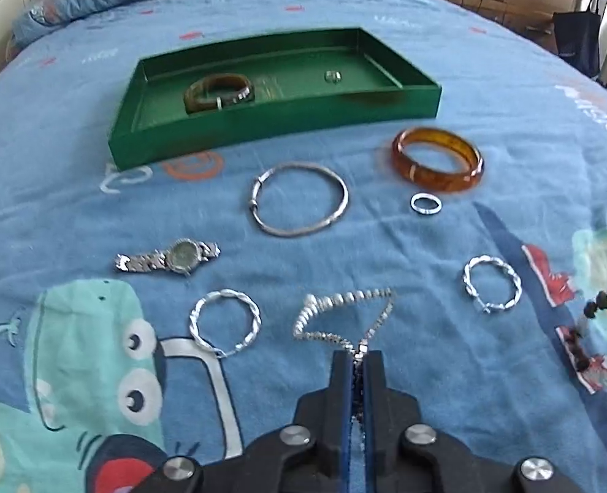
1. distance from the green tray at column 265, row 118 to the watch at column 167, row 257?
Somewhere around 13.9cm.
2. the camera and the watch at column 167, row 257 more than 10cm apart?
Yes.
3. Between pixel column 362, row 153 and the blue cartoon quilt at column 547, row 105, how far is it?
~29.4cm
